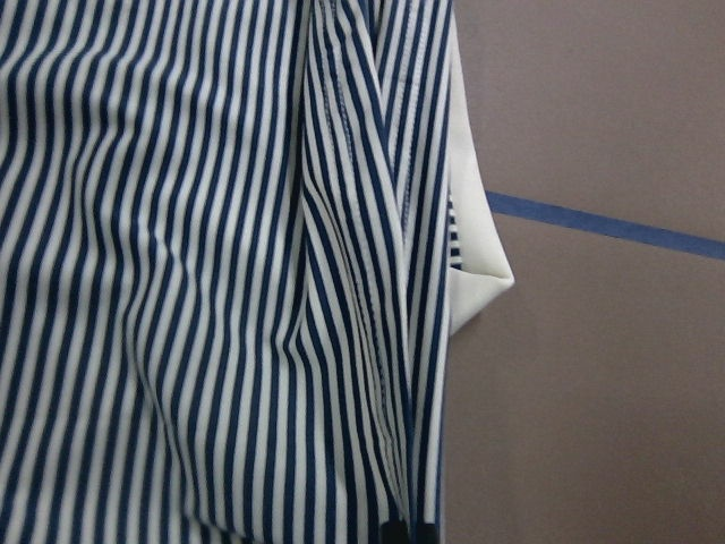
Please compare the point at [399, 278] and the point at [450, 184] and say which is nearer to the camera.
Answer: The point at [399, 278].
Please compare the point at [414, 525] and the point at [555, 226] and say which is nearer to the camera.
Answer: The point at [414, 525].
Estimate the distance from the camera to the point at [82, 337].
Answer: Roughly 17.4 cm.
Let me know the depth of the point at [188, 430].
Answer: Roughly 16.7 cm.
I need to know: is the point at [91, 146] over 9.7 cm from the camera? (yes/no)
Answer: Yes.
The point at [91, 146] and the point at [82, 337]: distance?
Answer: Roughly 6.9 cm.
